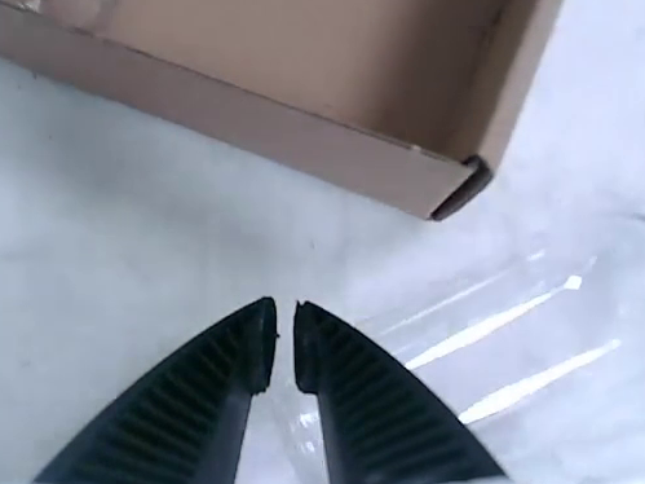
What's the depth to the surface at (x=570, y=16)? (Unit: centimetres) Round it. Don't use digits.
Seventeen centimetres.
How far off is the bottle located at (x=535, y=333) from whoever took this picture? (Unit: centimetres) Round it. Don't use digits.
Sixteen centimetres.
Measure how far the bottle located at (x=535, y=333) and the surface at (x=570, y=16) are from each other. (Unit: centimetres) Round it. Don't use digits.
Nine centimetres.
At what distance from the camera does the surface at (x=538, y=338) appear? (Unit: centimetres) Round it. Don't use digits.
Sixteen centimetres.
